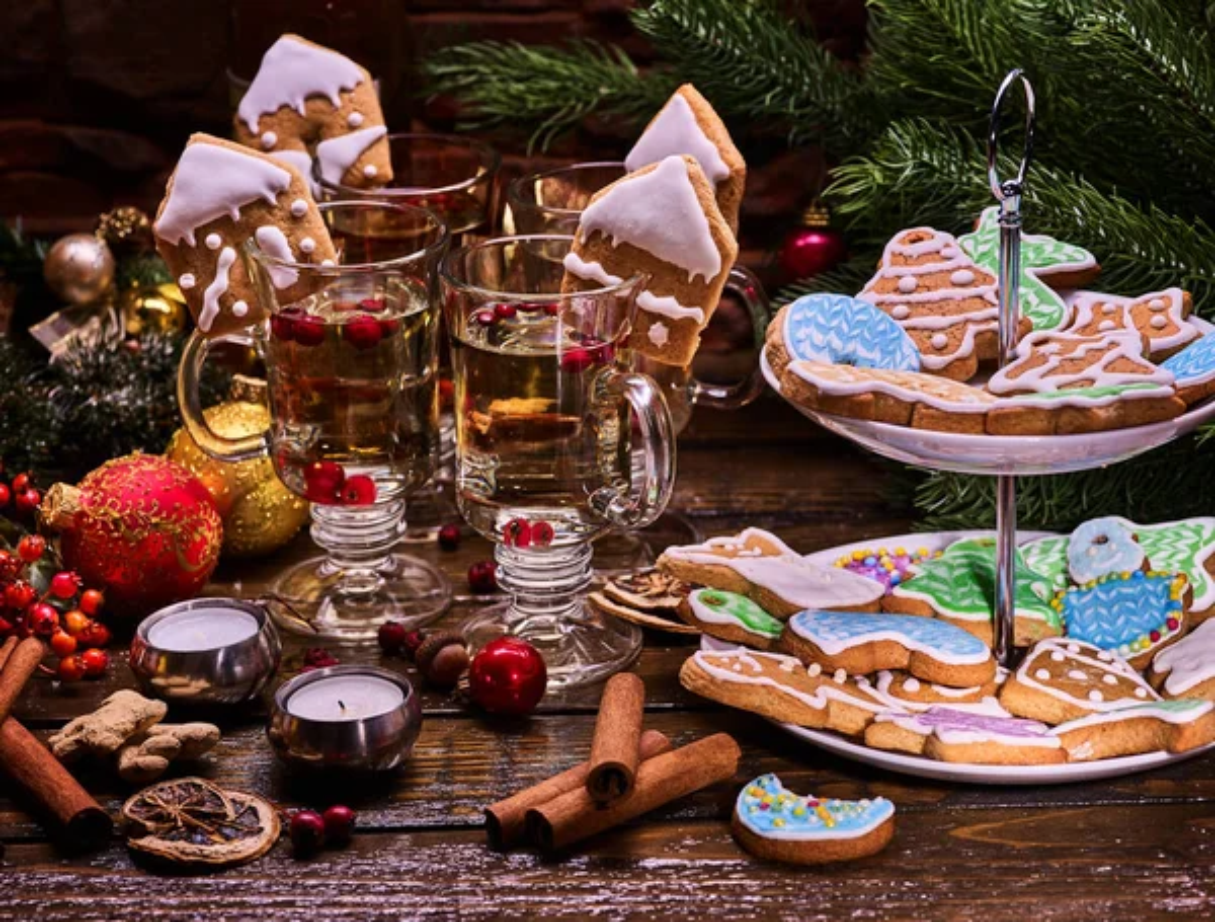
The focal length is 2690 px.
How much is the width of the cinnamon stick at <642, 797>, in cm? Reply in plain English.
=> From the image, the width of the cinnamon stick at <642, 797> is estimated at 1.3 centimeters.
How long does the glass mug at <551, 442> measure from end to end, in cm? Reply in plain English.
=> At full length, the glass mug at <551, 442> measures close to 14.8 centimeters.
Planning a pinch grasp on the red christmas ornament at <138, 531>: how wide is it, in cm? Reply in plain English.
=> The breadth of the red christmas ornament at <138, 531> is about 5.7 centimeters.
